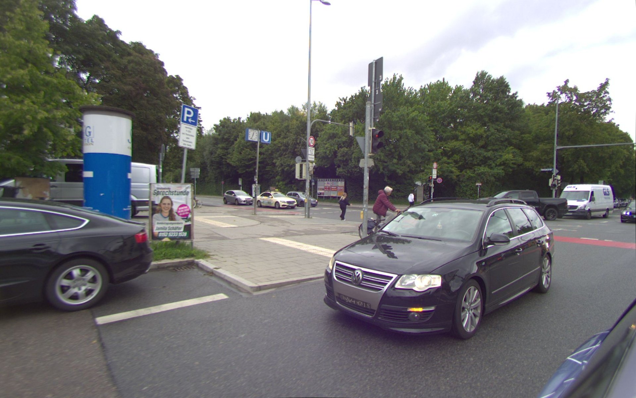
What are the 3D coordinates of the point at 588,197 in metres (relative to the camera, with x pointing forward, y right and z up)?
(23.75, 19.85, -0.15)

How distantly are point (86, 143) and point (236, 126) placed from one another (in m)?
50.2

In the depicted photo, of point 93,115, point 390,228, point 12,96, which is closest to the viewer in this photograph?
point 390,228

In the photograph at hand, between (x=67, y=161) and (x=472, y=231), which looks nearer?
(x=472, y=231)

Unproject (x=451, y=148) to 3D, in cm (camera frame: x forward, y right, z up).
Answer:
(3964, 1662, 547)

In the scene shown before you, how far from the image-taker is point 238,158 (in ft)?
177

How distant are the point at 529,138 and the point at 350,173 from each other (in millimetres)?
21631

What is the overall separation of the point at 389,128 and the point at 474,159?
35.5ft

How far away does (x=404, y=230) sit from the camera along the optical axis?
16.3 feet

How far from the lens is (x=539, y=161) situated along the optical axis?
122 feet

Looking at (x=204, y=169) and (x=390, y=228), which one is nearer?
(x=390, y=228)

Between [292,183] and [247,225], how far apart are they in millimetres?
35639

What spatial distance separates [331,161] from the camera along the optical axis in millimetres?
42051

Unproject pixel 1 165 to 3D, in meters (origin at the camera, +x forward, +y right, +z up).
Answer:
(10.64, -10.09, 0.90)

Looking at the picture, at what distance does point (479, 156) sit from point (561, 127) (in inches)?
332

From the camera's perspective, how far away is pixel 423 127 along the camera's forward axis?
120 feet

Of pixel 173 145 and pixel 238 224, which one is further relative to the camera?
pixel 173 145

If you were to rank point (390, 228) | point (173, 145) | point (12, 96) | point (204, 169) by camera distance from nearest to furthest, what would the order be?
point (390, 228), point (12, 96), point (173, 145), point (204, 169)

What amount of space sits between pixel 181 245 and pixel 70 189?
8686mm

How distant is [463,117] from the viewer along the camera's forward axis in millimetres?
41708

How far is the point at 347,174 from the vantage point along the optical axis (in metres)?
37.4

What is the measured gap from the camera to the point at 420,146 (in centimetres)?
3621

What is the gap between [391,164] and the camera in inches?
1417
